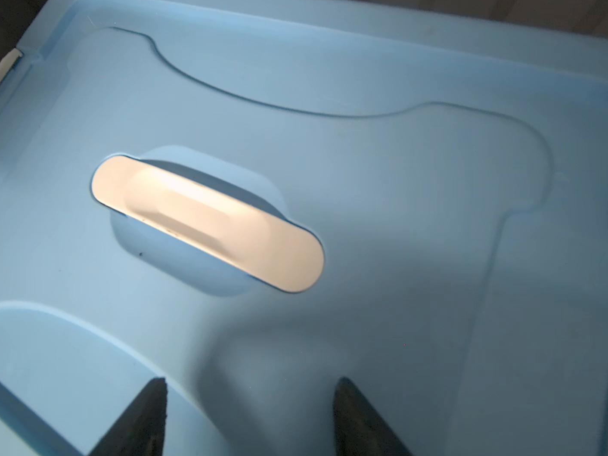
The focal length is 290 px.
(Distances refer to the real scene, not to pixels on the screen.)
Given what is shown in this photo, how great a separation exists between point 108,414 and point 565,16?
14.88 inches

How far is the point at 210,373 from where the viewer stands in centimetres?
10.0

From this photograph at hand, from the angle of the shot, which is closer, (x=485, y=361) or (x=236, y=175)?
(x=485, y=361)

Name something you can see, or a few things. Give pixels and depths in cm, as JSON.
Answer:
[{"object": "white handle", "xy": [209, 224], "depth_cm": 11.4}]

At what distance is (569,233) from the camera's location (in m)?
0.11

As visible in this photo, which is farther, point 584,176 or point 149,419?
point 584,176

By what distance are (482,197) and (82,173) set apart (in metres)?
0.17

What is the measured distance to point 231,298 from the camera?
4.24 inches

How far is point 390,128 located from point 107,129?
0.13 m

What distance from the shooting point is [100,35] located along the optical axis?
153mm

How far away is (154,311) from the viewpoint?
106 mm

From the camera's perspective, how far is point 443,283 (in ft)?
0.36

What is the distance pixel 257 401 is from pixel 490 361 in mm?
75

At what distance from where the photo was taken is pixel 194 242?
4.40 inches

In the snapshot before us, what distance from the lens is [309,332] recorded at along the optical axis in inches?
4.10

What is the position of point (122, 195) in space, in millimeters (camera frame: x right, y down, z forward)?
(-84, -14, 120)

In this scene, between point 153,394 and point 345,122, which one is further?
point 345,122

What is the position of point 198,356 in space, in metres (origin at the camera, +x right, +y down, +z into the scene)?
(-0.039, 0.044, 0.101)
